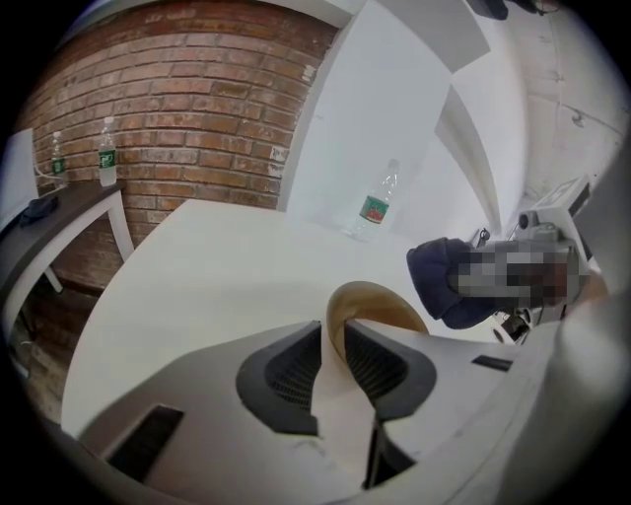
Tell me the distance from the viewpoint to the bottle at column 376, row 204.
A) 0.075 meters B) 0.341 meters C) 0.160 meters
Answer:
B
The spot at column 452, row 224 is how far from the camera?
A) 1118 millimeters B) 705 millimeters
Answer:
A
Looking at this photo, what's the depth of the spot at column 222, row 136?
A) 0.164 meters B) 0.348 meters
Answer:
B
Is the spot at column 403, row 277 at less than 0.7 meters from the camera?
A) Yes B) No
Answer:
A
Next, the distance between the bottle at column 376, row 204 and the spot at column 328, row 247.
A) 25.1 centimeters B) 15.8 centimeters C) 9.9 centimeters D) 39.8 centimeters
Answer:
B
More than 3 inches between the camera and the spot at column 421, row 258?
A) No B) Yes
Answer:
B
